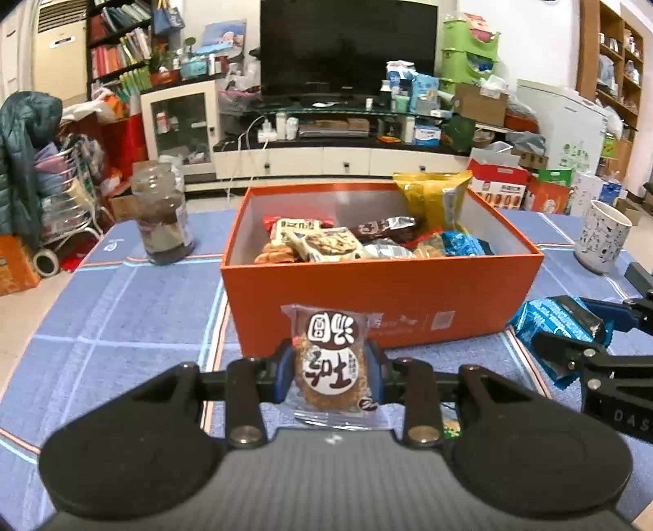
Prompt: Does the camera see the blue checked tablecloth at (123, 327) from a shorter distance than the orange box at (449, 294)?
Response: no

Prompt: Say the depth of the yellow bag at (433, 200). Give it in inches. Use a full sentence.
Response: The yellow bag at (433, 200) sits 12.9 inches from the camera.

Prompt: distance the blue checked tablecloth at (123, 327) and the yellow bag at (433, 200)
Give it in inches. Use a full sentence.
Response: The distance separating the blue checked tablecloth at (123, 327) and the yellow bag at (433, 200) is roughly 15.4 inches.

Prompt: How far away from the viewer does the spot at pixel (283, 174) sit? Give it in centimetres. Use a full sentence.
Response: The spot at pixel (283, 174) sits 149.7 centimetres from the camera.

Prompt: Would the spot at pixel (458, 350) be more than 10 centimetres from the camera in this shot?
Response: yes

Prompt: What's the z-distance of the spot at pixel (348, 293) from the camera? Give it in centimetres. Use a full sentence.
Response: The camera is separated from the spot at pixel (348, 293) by 23.3 centimetres.

